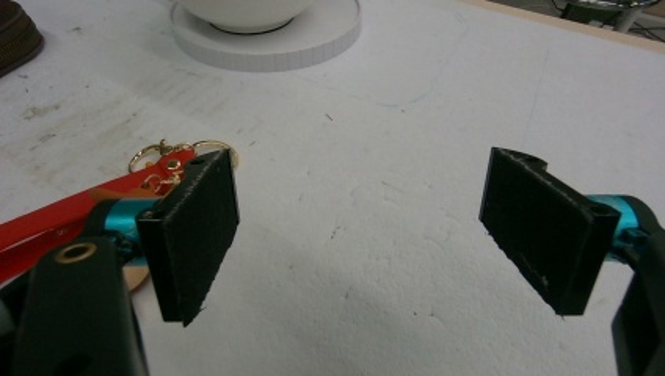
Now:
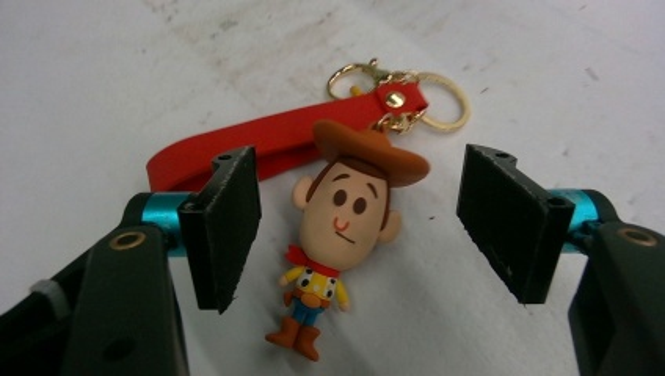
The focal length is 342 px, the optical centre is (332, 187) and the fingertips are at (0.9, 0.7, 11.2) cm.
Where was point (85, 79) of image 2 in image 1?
out of view
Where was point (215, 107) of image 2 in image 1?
[32, 202]
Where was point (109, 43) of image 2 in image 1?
out of view
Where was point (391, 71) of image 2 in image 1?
[173, 145]
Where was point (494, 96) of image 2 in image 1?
[259, 145]
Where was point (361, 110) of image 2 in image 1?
[149, 176]
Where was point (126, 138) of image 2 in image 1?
out of view
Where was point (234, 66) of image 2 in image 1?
[51, 168]
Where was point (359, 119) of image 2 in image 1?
[148, 183]
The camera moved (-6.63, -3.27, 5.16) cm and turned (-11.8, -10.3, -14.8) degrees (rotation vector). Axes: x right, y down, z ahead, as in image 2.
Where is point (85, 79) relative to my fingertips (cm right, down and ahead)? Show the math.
Match in image 1: out of view, so can't triangulate
Depth ≈ 15.3 cm
Right of the camera ≈ -11.2 cm
Down from the camera ≈ -4.9 cm
Offset = (right, down, depth) − fingertips = (-11.2, -4.9, 15.3) − (0.9, 0.7, 11.2) = (-12.1, -5.6, 4.1) cm
Is that point where the fingertips would close? no
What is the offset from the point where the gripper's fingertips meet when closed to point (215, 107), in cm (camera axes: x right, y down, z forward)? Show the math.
Match in image 1: (32, 202)
Lens distortion: small
Without the rotation = (32, 202) rotated by (11.8, 10.3, 14.8) degrees = (133, 71)
Parallax in x = 133 − 215 = -82 px
Pixels from centre = 133 − 332 = -199 px
Depth = (focal length × move right − pixels from centre × move ahead) ÷ parallax = (342 × (-6.63) − (-199) × 5.16) ÷ (-82) = (-2267.46 − (-1026.84)) ÷ (-82) = -1240.62 ÷ (-82) = 15.1 cm
Right of the camera = (x − centre x) × depth ÷ focal length = (215 − 332) × 15.1 ÷ 342 = -5.2 cm
Down from the camera = (y − centre y) × depth ÷ focal length = (107 − 187) × 15.1 ÷ 342 = -3.5 cm
Offset = (right, down, depth) − fingertips = (-5.2, -3.5, 15.1) − (0.9, 0.7, 11.2) = (-6.1, -4.2, 3.9) cm
Is that point where the fingertips would close? no
